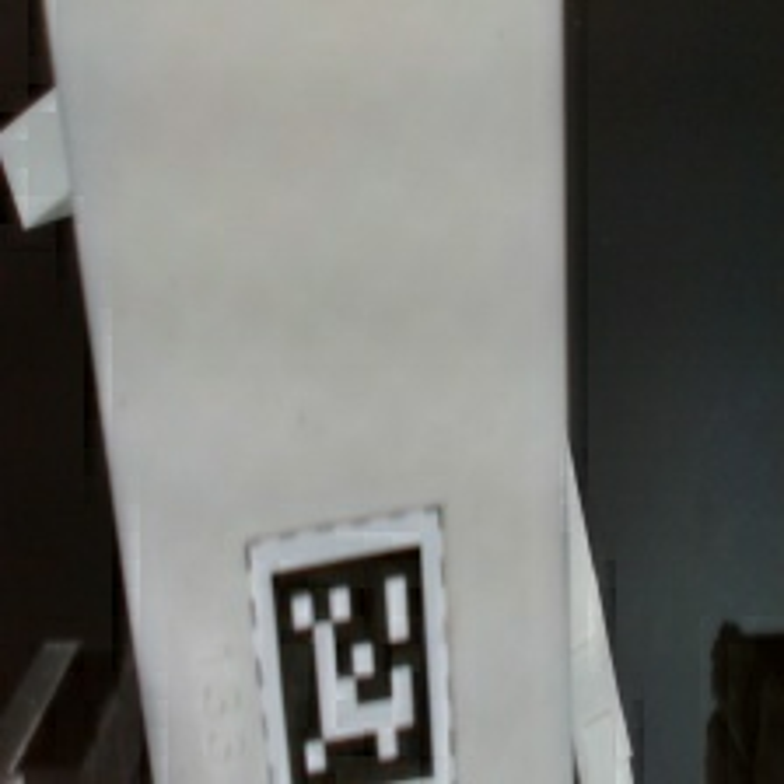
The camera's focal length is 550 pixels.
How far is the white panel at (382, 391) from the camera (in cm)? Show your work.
Physical size: about 5.6 cm
Edges: (99, 393), (564, 390)
Size in pixels = sqrt((564 - 99)^2 + (393 - 390)^2) = 465 px
Distance from the camera = focal length * physical size / size in pixels = 550 * 5.6 / 465 = 6.6 cm
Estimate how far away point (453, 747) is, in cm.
7.3
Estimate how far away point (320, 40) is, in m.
0.06
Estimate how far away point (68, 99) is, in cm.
6.2
